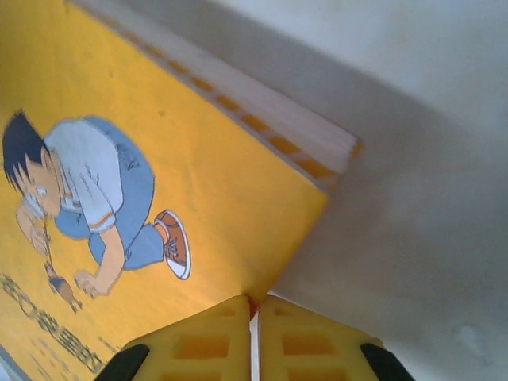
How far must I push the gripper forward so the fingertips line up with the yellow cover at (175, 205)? Along the gripper's pointing direction, the yellow cover at (175, 205) lies ahead of the fingertips by 0.011 metres.
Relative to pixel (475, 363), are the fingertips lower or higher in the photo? In the photo, the fingertips appear higher than pixel (475, 363).
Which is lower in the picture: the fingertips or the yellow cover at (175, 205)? In the picture, the fingertips appear lower than the yellow cover at (175, 205).
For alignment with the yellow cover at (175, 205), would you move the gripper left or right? The yellow cover at (175, 205) is positioned to the gripper's left.
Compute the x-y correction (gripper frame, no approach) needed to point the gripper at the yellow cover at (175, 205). To line the gripper up with the yellow cover at (175, 205) in its own frame, it should move 0.023 metres to the left and 0.030 metres up.
